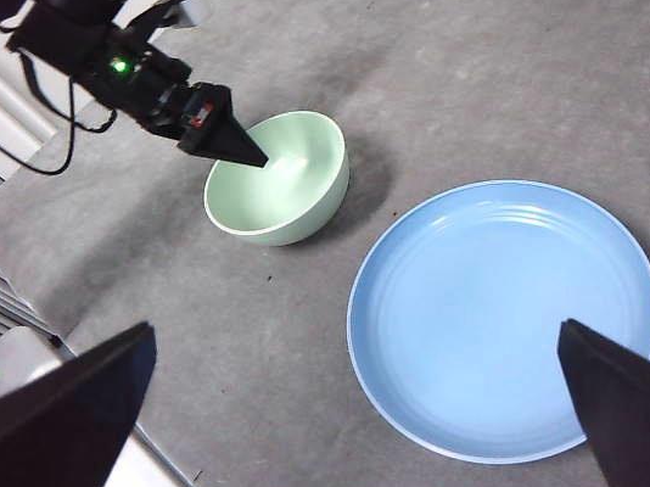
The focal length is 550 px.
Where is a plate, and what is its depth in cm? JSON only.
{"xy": [505, 319], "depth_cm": 36.9}
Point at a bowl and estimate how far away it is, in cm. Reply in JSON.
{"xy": [280, 177], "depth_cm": 53.6}
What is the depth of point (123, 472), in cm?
41.4
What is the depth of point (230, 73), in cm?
69.4
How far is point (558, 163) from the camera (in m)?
0.43
